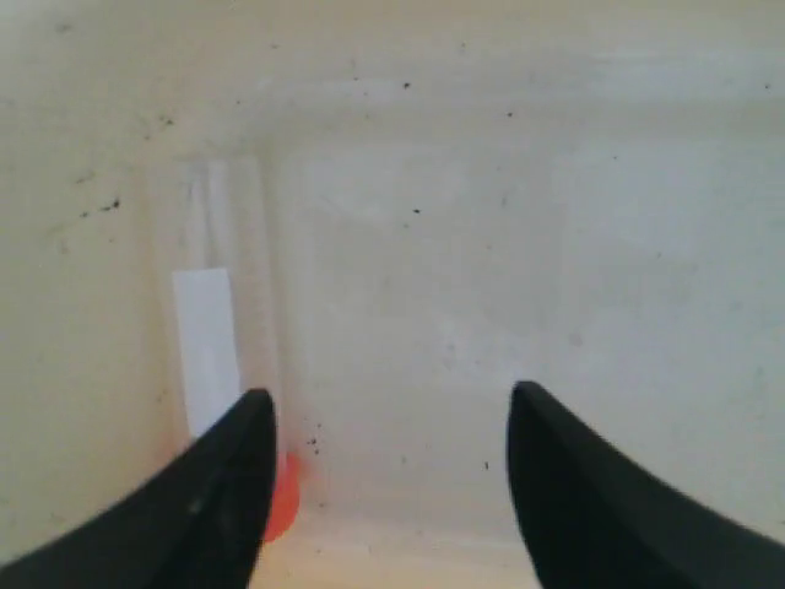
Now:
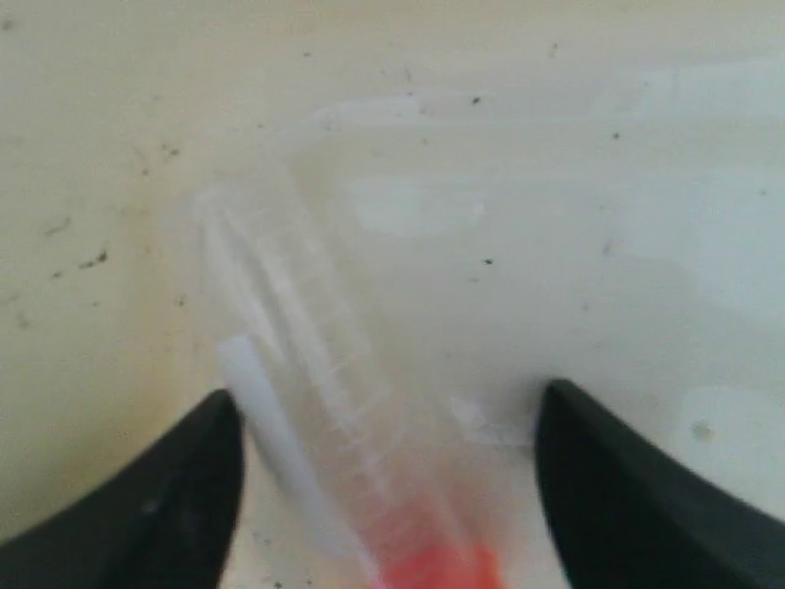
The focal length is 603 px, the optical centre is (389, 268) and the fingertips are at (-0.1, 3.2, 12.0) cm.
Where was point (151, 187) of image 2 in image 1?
[152, 150]
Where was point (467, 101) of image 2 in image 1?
[401, 85]
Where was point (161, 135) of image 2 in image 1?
[160, 108]
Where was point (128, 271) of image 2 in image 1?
[134, 216]
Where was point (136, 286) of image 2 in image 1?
[140, 228]
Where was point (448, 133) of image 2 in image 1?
[385, 110]
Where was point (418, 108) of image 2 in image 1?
[362, 90]
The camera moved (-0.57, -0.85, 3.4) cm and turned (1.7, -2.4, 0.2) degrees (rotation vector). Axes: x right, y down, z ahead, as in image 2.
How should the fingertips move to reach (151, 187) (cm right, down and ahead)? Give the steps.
In image 1: (152, 150)
Lens distortion: small
With the camera's turn undone = (152, 150) rotated by (-1.7, 2.4, -0.2) degrees = (181, 171)
Parallax in x = 181 - 151 = 30 px
Pixels from centre = 181 - 389 = -208 px
Depth = (focal length * move right - pixels from centre * move ahead) / parallax = (603 * (-0.57) - (-208) * 3.4) / 30 = (-343.71 - (-707.2)) / 30 = 363.49 / 30 = 12.1 cm
Right of the camera = (x - centre x) * depth / focal length = (151 - 389) * 12.1 / 603 = -4.8 cm
Down from the camera = (y - centre y) * depth / focal length = (187 - 268) * 12.1 / 603 = -1.6 cm
From the fingertips = (right, down, depth) - fingertips = (-4.8, -1.6, 12.1) - (-0.1, 3.2, 12.0) = (-4.7, -4.8, 0.1) cm
Would closing now pinch that exact spot? no
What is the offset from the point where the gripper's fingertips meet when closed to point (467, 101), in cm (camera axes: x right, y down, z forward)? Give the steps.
In image 1: (401, 85)
Lens distortion: small
With the camera's turn undone = (401, 85) rotated by (-1.7, 2.4, -0.2) degrees = (425, 104)
Parallax in x = 425 - 467 = -42 px
Pixels from centre = 425 - 389 = 36 px
Depth = (focal length * move right - pixels from centre * move ahead) / parallax = (603 * (-0.57) - 36 * 3.4) / (-42) = (-343.71 - 122.4) / (-42) = -466.11 / (-42) = 11.1 cm
Right of the camera = (x - centre x) * depth / focal length = (467 - 389) * 11.1 / 603 = 1.4 cm
Down from the camera = (y - centre y) * depth / focal length = (101 - 268) * 11.1 / 603 = -3.1 cm
From the fingertips = (right, down, depth) - fingertips = (1.4, -3.1, 11.1) - (-0.1, 3.2, 12.0) = (1.5, -6.3, -0.9) cm
Would closing now pinch that exact spot? no
